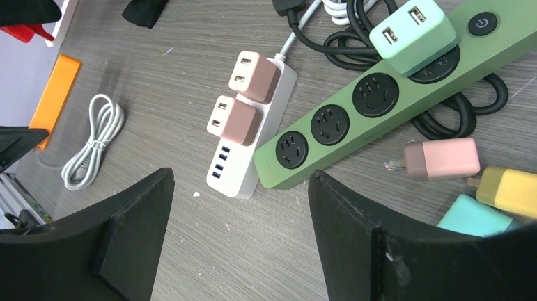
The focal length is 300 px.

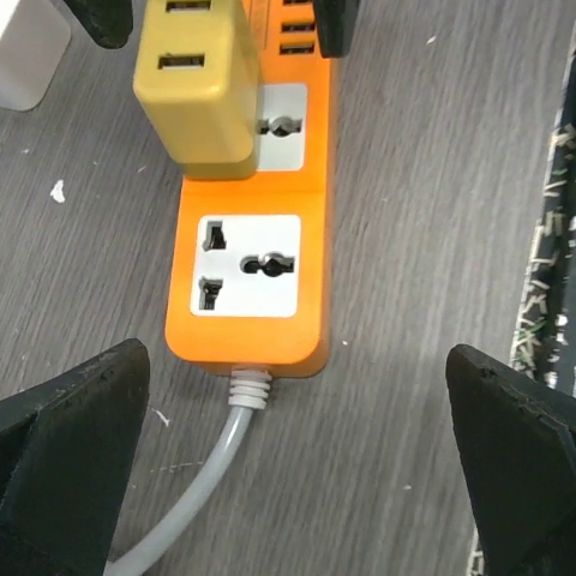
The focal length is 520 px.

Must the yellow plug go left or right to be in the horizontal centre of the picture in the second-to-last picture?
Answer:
left
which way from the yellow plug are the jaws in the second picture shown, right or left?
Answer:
right
